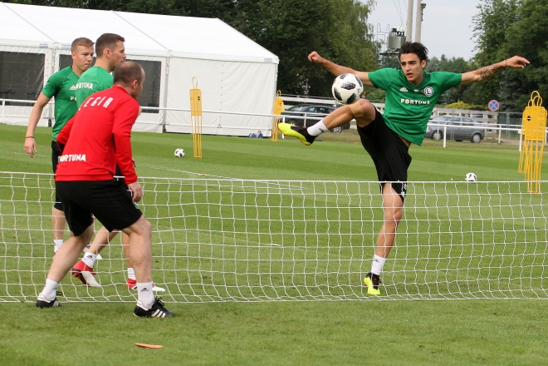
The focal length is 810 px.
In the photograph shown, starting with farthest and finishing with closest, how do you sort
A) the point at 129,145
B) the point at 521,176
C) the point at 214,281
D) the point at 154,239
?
the point at 521,176, the point at 154,239, the point at 214,281, the point at 129,145

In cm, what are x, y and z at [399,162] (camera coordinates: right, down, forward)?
(118, -19, 766)

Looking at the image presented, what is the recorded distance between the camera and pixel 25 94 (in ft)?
105

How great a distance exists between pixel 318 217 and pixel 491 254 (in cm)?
327

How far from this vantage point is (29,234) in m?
8.36

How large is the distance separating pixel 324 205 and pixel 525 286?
5764mm

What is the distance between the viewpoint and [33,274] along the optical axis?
23.5ft

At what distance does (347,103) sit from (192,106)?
49.7 ft

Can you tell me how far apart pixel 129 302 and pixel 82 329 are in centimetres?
98

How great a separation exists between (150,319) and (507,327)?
263cm

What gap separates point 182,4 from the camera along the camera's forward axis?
54594 mm

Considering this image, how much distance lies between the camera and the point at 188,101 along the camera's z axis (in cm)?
3334

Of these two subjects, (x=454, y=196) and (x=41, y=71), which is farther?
(x=41, y=71)

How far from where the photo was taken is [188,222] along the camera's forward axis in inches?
421

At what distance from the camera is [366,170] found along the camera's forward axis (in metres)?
20.2

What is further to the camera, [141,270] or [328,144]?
[328,144]

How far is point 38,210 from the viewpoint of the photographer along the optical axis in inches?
430

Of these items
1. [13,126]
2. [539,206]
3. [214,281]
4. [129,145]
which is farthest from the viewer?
[13,126]

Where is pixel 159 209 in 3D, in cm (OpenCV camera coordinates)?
(-165, 38, 1169)

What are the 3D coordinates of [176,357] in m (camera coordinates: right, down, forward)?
(-0.58, 1.04, 4.86)

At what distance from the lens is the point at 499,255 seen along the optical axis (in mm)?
9430

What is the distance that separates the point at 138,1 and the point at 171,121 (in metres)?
23.2

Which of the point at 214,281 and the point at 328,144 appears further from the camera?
the point at 328,144
